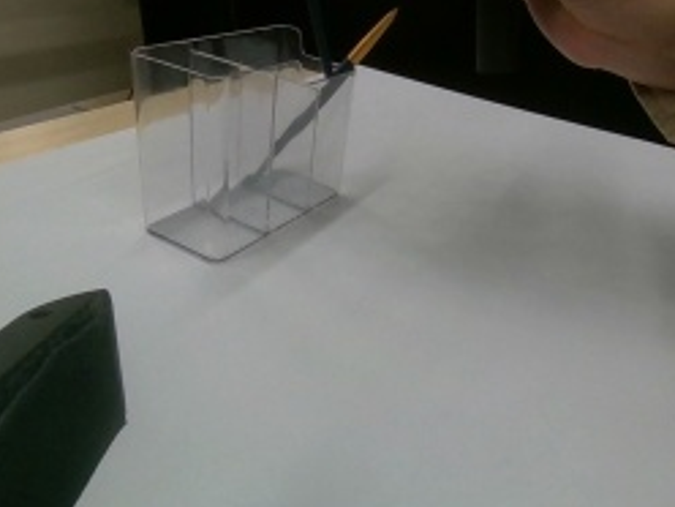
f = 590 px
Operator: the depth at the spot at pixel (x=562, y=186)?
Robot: The depth is 0.464 meters.
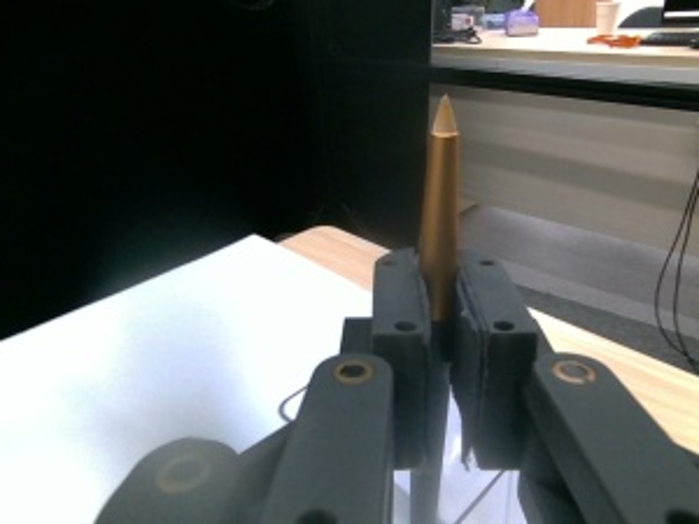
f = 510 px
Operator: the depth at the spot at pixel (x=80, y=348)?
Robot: The depth is 0.446 meters.
